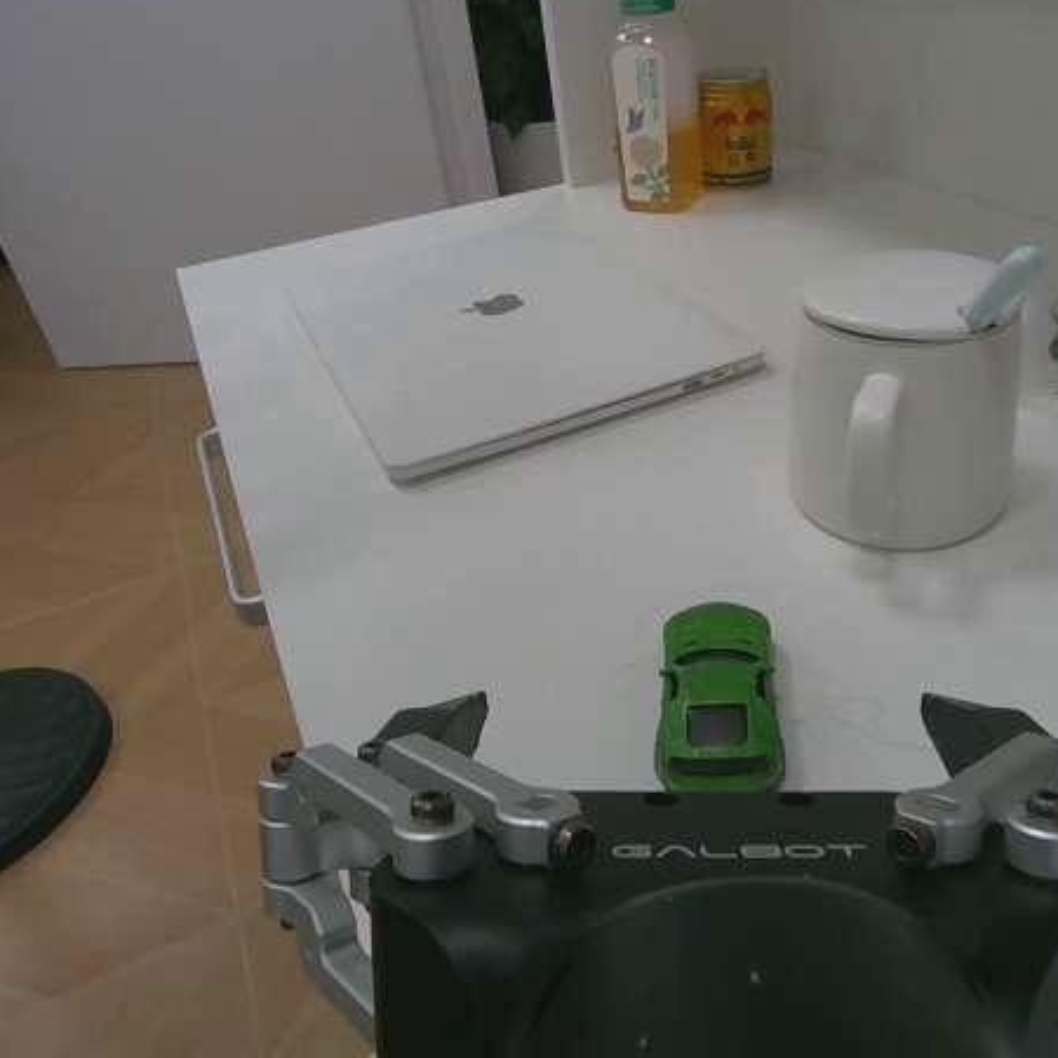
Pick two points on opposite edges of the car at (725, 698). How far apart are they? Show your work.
Physical span ~ 3.6 cm
Opposite edges: (661, 698), (777, 698)
Apparent span = 777 - 661 = 116 px
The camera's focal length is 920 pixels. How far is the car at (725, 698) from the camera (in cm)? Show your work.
Distance = focal length * physical span / apparent span = 920 * 3.6 / 116 = 28.6 cm
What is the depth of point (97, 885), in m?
1.155
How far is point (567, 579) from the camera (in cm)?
37.1
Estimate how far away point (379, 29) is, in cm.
208.2
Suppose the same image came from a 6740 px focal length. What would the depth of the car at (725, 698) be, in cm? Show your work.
Distance = focal length * physical span / apparent span = 6740 * 3.6 / 116 = 209.2 cm
